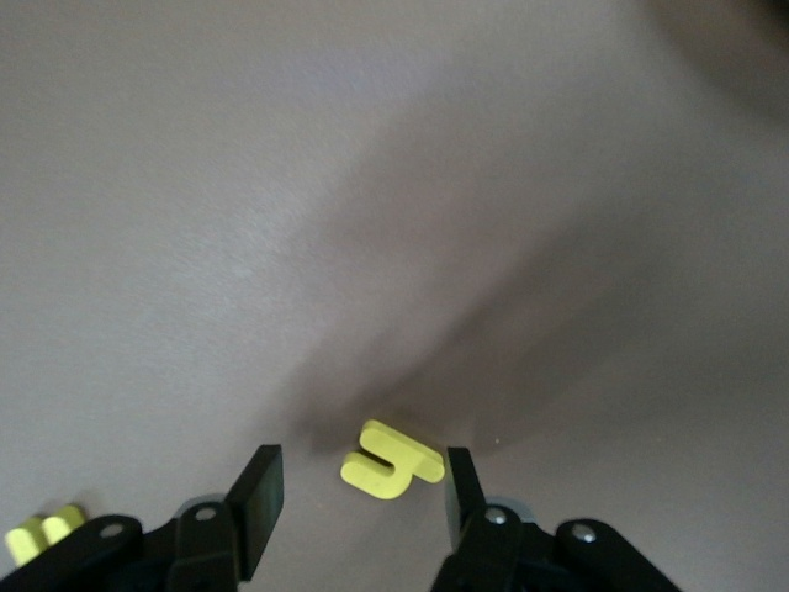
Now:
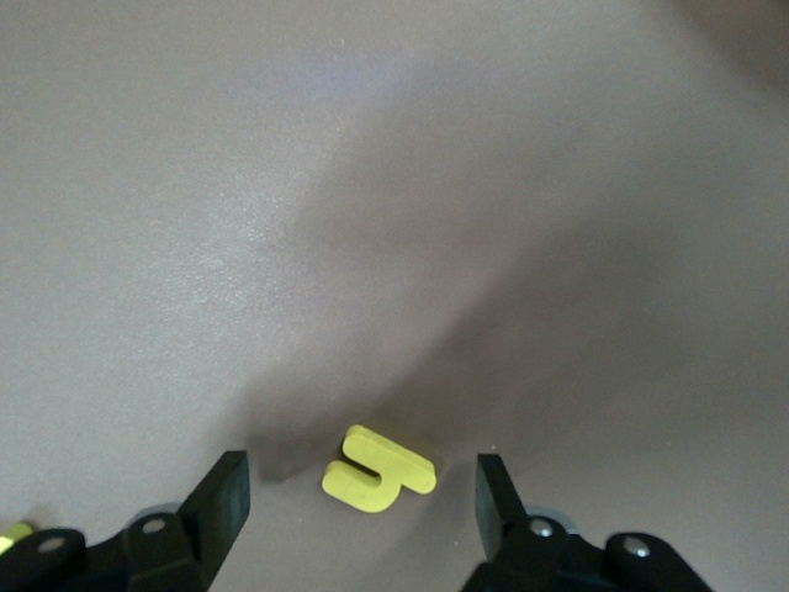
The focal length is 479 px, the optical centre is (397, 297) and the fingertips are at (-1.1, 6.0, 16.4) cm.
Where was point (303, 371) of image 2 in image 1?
[324, 371]
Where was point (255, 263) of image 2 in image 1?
[281, 273]
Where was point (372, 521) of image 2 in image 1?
[387, 507]
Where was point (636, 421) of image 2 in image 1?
[627, 417]
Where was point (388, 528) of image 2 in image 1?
[401, 514]
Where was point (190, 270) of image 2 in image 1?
[221, 278]
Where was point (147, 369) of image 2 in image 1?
[182, 368]
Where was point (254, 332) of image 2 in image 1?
[279, 335]
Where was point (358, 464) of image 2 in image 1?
[373, 455]
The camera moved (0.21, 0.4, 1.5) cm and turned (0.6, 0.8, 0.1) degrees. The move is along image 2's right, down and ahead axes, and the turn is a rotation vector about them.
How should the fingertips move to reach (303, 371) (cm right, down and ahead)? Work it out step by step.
In image 1: (324, 371)
Lens distortion: small
Without the rotation = (324, 371) rotated by (-0.6, -0.8, -0.1) degrees = (317, 376)
Disparity in x = 317 - 303 = 14 px
Pixels from centre = 317 - 397 = -80 px
Depth = (focal length * move right - pixels from centre * move ahead) / disparity = (479 * 0.21 - (-80) * 1.5) / 14 = (100.59 - (-120)) / 14 = 220.59 / 14 = 15.8 cm
Right of the camera = (x - centre x) * depth / focal length = (303 - 397) * 15.8 / 479 = -3.1 cm
Down from the camera = (y - centre y) * depth / focal length = (371 - 297) * 15.8 / 479 = 2.4 cm
Offset = (right, down, depth) - fingertips = (-3.1, 2.4, 15.8) - (-1.1, 6.0, 16.4) = (-2.0, -3.6, -0.6) cm
Between the fingers? no
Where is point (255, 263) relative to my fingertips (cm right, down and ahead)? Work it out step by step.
In image 1: (281, 273)
Lens distortion: small
Without the rotation = (281, 273) rotated by (-0.6, -0.8, -0.1) degrees = (274, 278)
Disparity in x = 274 - 255 = 19 px
Pixels from centre = 274 - 397 = -123 px
Depth = (focal length * move right - pixels from centre * move ahead) / disparity = (479 * 0.21 - (-123) * 1.5) / 19 = (100.59 - (-184.5)) / 19 = 285.09 / 19 = 15.0 cm
Right of the camera = (x - centre x) * depth / focal length = (255 - 397) * 15.0 / 479 = -4.4 cm
Down from the camera = (y - centre y) * depth / focal length = (263 - 297) * 15.0 / 479 = -1.1 cm
Offset = (right, down, depth) - fingertips = (-4.4, -1.1, 15.0) - (-1.1, 6.0, 16.4) = (-3.3, -7.1, -1.4) cm
Between the fingers? no
